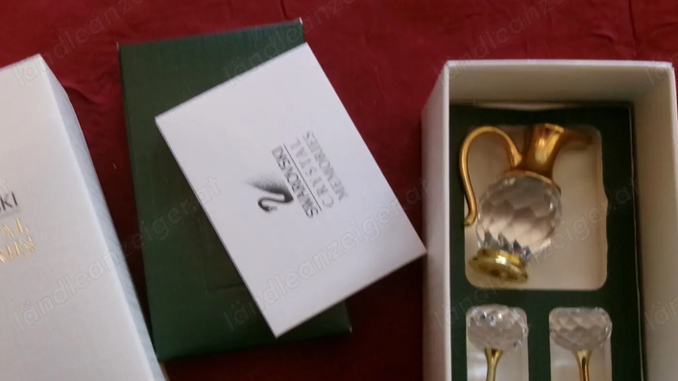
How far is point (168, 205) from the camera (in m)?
0.229
